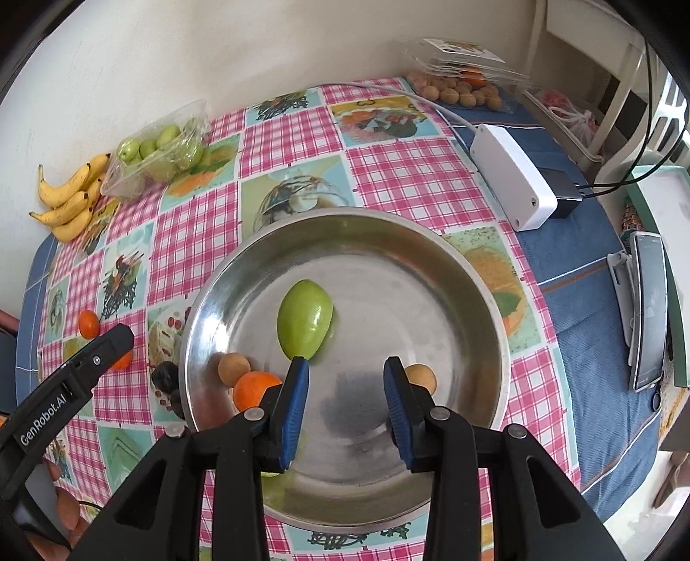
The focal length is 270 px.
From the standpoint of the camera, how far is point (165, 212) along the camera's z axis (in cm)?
26.9

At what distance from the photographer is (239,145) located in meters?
0.297

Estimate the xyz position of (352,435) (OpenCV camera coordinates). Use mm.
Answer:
(6, 100, 173)

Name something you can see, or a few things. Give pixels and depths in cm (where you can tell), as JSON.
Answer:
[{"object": "green mango", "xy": [304, 319], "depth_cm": 17.0}, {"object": "white box", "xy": [510, 174], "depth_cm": 19.2}, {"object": "phone", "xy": [647, 306]}, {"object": "tangerine", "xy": [255, 388], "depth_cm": 15.9}, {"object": "steel bowl", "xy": [482, 302], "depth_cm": 16.2}]

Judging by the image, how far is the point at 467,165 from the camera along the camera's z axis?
0.240 meters

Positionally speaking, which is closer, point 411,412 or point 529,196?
point 411,412

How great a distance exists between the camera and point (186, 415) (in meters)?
0.157

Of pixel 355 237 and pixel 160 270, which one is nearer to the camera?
pixel 355 237

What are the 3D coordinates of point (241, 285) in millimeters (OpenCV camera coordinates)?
(-84, -9, 206)

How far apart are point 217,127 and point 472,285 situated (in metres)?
0.425

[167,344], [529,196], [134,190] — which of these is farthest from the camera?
[134,190]

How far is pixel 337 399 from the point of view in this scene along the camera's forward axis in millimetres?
183

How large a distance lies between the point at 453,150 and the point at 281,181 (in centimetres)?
19.5

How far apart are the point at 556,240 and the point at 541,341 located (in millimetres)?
112

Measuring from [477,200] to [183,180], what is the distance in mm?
361

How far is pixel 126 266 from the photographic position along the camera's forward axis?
0.835 ft

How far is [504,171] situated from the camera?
0.656 feet

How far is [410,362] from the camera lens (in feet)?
0.610
